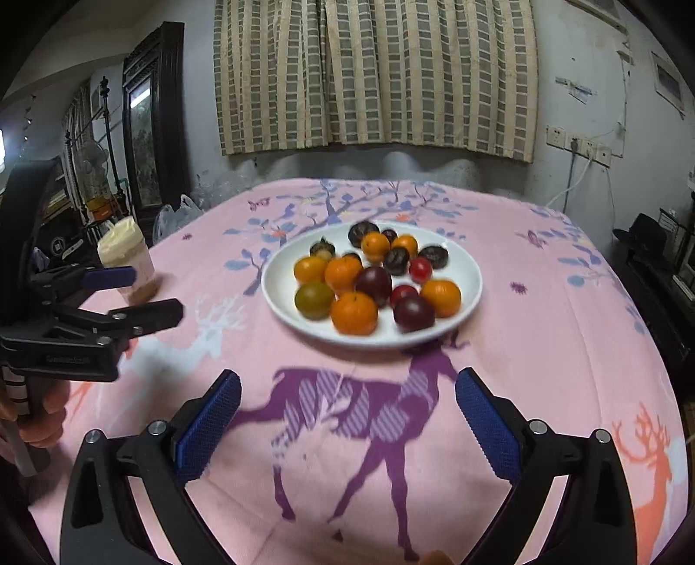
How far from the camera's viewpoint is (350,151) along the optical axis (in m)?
1.04

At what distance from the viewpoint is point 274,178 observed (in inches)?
48.27

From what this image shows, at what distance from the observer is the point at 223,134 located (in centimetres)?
107.1

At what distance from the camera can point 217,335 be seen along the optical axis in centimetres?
26.9

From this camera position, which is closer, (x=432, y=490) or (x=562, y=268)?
(x=432, y=490)

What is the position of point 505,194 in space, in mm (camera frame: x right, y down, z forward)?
(645, -422, 914)

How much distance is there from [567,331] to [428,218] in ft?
1.08

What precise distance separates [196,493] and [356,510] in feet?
0.39

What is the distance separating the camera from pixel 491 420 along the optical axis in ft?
0.25

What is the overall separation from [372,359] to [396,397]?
4.6cm

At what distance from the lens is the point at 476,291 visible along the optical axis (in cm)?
25.9

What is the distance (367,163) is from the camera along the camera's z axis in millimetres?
1047

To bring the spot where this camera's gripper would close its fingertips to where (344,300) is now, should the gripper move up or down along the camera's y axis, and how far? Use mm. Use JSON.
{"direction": "up", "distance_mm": 33}

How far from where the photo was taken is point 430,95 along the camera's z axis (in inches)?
28.78

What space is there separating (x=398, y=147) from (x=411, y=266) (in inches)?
34.48

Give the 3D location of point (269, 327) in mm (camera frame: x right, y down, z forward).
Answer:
(-85, 33, 275)

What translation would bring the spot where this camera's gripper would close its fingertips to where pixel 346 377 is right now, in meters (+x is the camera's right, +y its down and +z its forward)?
(-0.004, 0.033, 0.094)

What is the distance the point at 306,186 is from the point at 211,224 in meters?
0.27

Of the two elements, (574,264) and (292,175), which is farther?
(292,175)

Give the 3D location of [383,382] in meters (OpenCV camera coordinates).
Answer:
(0.028, 0.072, 0.215)

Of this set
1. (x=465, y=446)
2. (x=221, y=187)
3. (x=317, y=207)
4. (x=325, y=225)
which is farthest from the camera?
(x=221, y=187)

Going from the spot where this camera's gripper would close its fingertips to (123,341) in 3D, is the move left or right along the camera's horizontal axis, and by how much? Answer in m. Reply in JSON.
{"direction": "left", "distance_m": 0.114}

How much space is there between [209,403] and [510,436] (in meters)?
0.10

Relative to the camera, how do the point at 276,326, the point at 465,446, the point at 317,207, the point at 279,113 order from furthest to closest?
1. the point at 279,113
2. the point at 317,207
3. the point at 276,326
4. the point at 465,446

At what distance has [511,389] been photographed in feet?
0.63

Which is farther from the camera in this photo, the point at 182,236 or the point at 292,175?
the point at 292,175

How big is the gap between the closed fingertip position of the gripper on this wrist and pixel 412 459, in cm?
9.4
